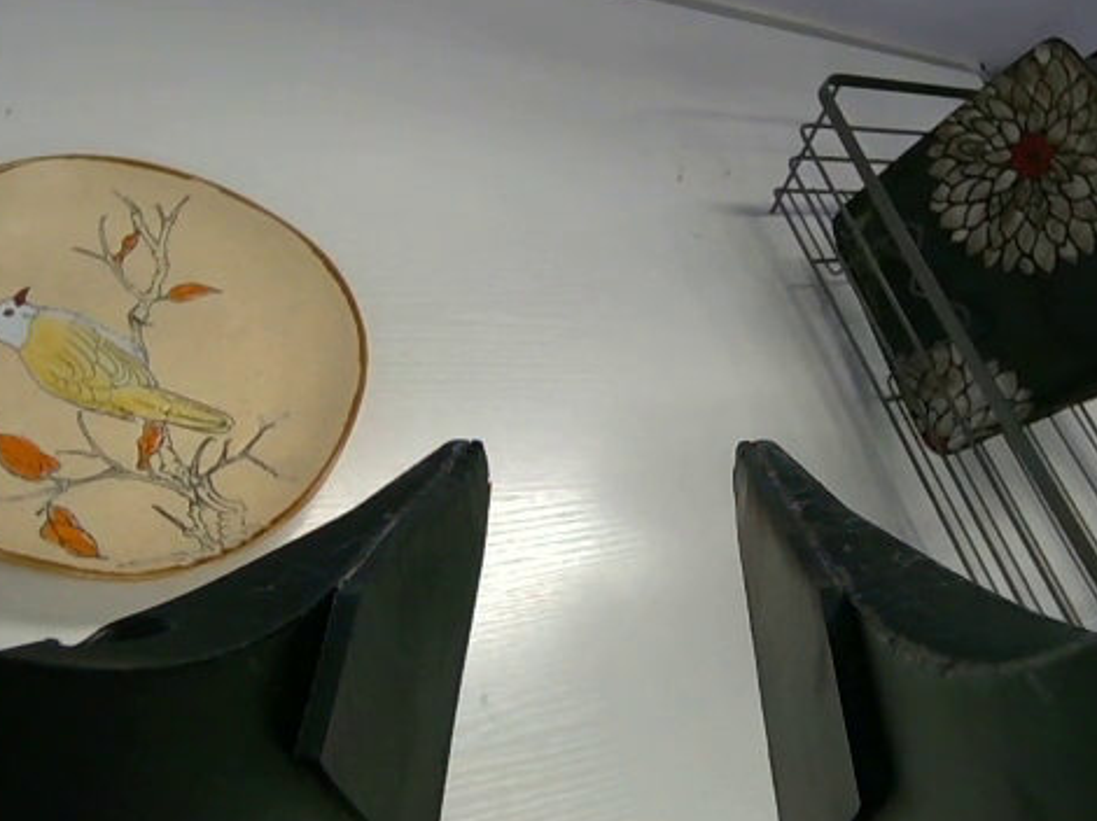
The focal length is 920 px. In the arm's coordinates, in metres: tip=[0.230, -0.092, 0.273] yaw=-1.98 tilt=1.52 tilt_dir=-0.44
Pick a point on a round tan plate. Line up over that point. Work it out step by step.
Round tan plate: pixel (131, 355)
Spot straight below the gripper: (316, 765)
Error right in the picture ≈ -0.108 m
Error up in the picture ≈ 0.153 m
Picture right, in the arm's axes = (cos(yaw), sin(yaw)) = (cos(-1.98), sin(-1.98)) = (-0.398, -0.917)
Picture up, in the arm's axes = (-sin(yaw), cos(yaw)) = (0.917, -0.398)
Move = error right × picture right + error up × picture up = -0.108 × (-0.398, -0.917) + 0.153 × (0.917, -0.398) = (0.183, 0.038) m
Target = tip + move = (0.230, -0.092) + (0.183, 0.038) = (0.413, -0.054) m
Length of the move = √(0.183² + 0.038²) = 0.187 m
Lined up already (within 0.02 m)? 0.187 ≥ 0.02, so no
